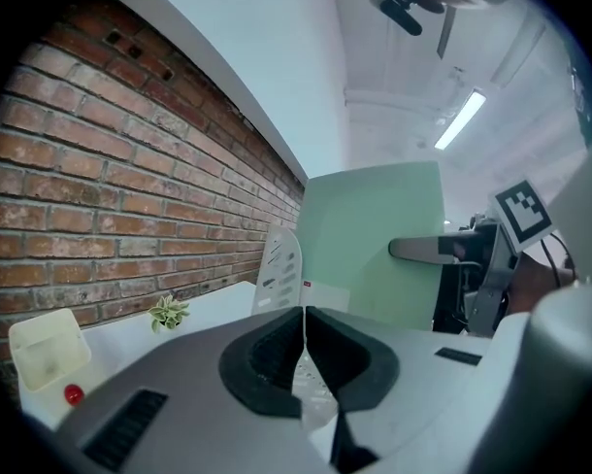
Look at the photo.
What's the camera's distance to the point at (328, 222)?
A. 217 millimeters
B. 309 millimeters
A
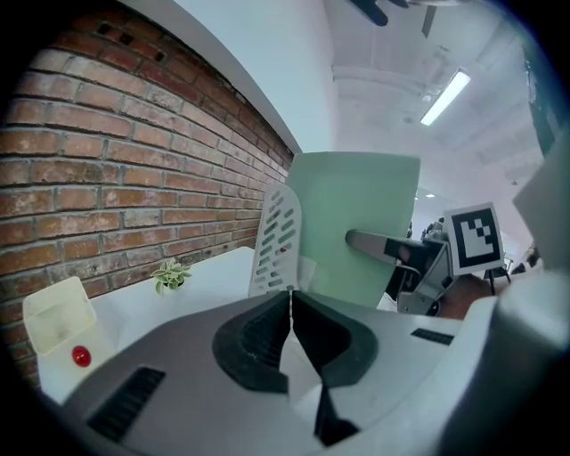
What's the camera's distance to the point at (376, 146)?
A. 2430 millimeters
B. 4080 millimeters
A
